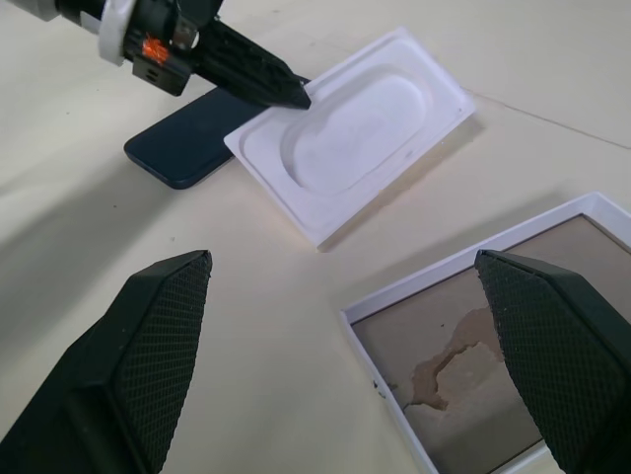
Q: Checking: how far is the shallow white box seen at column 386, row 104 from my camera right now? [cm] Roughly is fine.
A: 27 centimeters
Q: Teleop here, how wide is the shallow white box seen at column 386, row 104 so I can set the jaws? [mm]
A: 85 millimeters
